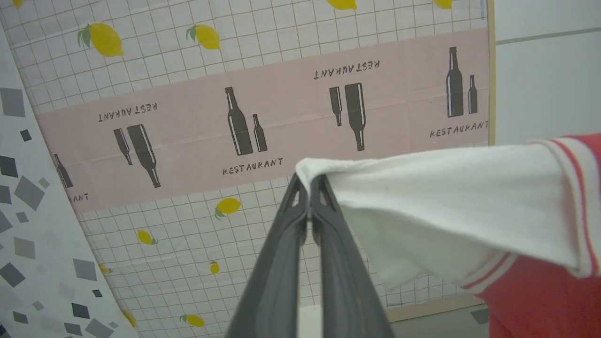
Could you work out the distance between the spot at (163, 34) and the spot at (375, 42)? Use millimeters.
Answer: That's roughly 518 millimeters.
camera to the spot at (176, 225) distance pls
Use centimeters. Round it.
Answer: 67 centimeters.
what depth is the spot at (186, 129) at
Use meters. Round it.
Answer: The camera is 0.60 meters from the spot at (186, 129).
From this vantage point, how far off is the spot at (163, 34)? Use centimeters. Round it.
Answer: 54 centimeters, roughly.
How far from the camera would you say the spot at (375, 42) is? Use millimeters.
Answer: 563 millimeters or so.
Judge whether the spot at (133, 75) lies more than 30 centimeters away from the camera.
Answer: Yes
